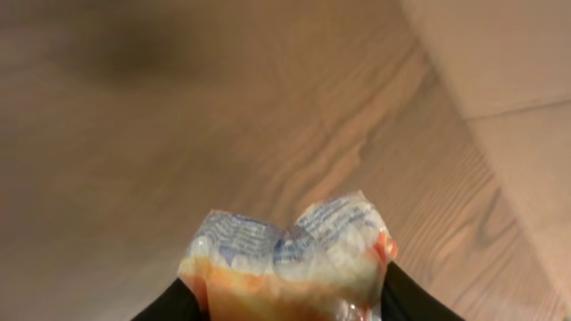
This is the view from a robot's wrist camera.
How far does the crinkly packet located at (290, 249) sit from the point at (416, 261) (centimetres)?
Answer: approx. 33.0 centimetres
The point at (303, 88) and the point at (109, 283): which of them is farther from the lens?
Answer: the point at (303, 88)
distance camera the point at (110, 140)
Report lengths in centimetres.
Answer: approx. 21.9 centimetres
